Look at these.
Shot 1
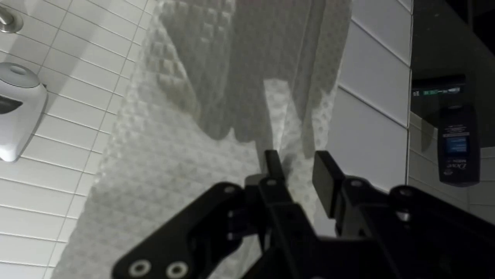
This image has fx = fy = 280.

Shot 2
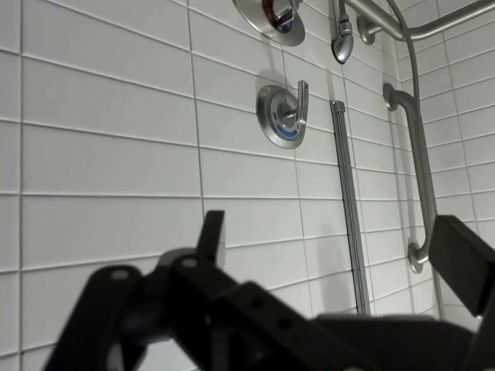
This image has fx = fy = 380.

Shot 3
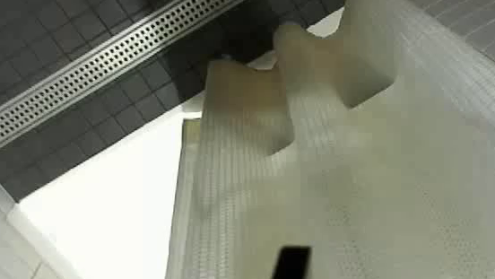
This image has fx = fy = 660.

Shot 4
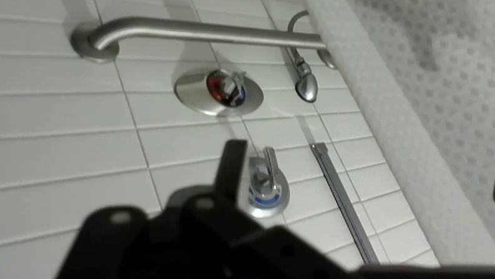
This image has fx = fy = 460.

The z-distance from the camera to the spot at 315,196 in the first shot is 171 millimeters.
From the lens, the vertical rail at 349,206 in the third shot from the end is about 812 millimeters away.
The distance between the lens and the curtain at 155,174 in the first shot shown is 164 millimeters.
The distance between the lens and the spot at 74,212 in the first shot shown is 952 millimeters.
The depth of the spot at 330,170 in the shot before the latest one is 807 millimeters.
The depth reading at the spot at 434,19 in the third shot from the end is 1073 millimeters.
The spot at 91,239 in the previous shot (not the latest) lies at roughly 1667 millimeters from the camera.
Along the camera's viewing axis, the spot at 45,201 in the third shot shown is 1647 millimeters out.
